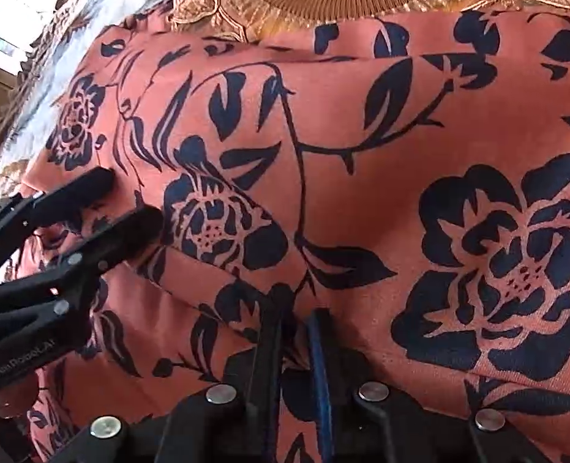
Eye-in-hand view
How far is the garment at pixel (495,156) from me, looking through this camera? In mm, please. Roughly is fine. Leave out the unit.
105
